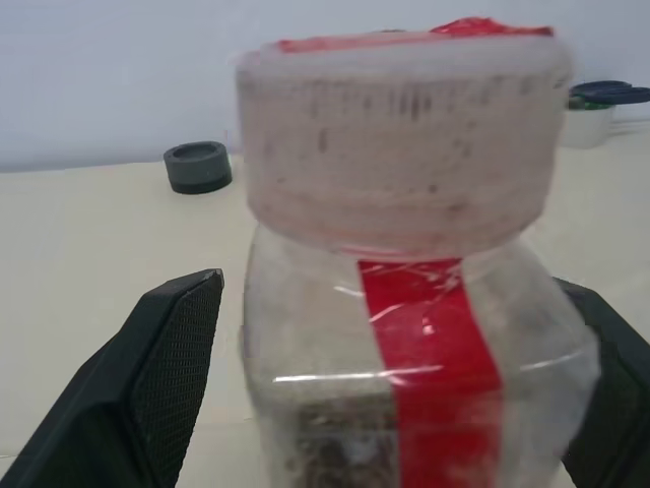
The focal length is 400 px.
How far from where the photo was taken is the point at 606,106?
1.282ft

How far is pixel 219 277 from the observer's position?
0.097 meters

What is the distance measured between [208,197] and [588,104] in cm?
38.5

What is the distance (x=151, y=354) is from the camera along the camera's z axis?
0.206ft

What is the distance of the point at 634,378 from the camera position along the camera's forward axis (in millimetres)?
60

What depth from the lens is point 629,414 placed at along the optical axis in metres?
0.062

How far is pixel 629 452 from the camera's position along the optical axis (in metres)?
0.064

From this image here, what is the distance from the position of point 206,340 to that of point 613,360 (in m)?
0.076

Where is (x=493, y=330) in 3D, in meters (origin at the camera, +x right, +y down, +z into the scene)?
(0.030, 0.015, 0.071)

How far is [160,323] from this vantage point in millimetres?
68

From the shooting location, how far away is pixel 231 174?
421mm

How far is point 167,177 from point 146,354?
1.351ft

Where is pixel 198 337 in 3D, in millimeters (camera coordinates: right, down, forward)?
(-26, 19, 82)

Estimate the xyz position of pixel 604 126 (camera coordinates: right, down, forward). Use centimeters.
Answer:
(28.0, -11.8, 39.6)

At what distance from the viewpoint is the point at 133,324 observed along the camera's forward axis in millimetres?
69

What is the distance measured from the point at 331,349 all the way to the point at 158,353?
28mm
